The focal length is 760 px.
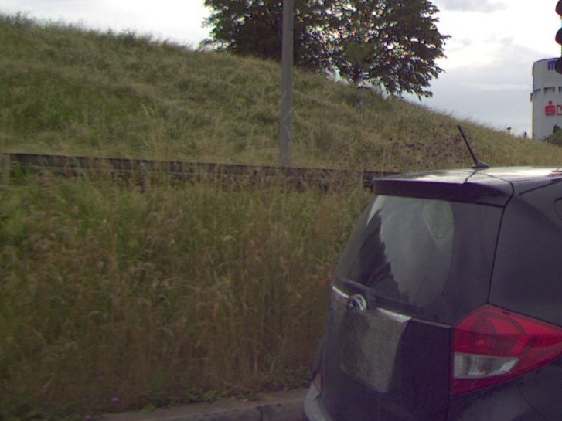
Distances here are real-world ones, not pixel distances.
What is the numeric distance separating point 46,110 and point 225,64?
38.9 ft

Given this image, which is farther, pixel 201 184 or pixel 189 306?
pixel 201 184

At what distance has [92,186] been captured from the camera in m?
7.32

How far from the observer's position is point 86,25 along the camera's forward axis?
116 ft

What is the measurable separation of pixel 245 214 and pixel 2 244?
72.5 inches

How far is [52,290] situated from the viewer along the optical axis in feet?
19.0

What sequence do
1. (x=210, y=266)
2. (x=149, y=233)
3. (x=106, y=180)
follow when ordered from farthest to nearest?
(x=106, y=180), (x=210, y=266), (x=149, y=233)

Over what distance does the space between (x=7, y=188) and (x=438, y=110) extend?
3434 cm

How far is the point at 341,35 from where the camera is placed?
43488mm

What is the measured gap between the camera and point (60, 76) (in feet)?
91.3

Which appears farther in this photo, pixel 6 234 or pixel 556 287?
pixel 6 234

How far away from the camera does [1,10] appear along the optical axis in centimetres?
3503

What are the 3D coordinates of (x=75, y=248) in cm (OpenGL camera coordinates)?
(-154, -28, -639)

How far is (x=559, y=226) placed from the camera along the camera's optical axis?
2.51 metres

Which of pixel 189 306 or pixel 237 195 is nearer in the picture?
pixel 189 306

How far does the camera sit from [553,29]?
21.8 ft

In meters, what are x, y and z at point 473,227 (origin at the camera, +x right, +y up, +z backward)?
(0.63, -0.06, -2.44)

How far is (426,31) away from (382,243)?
4130 centimetres

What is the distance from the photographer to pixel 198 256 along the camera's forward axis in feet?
19.7

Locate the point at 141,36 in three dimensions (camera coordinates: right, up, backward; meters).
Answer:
(-6.18, 7.75, -37.20)

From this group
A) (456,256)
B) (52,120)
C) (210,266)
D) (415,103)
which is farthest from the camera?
(415,103)

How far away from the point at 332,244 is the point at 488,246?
3.72ft

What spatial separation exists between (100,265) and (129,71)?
25.3 m
